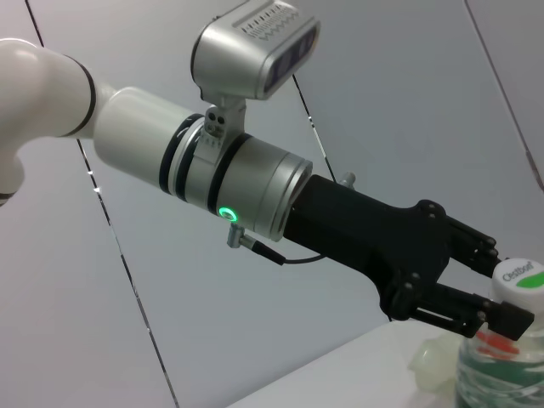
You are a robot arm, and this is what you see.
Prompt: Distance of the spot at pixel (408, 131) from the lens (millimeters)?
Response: 754

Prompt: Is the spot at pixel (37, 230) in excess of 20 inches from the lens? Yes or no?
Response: Yes

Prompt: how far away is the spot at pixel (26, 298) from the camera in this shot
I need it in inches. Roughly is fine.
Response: 31

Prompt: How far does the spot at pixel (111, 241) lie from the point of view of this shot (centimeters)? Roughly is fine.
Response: 83

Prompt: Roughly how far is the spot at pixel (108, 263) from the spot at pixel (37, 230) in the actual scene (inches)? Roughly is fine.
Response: 5

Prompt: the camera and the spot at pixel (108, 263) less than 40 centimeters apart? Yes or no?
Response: No

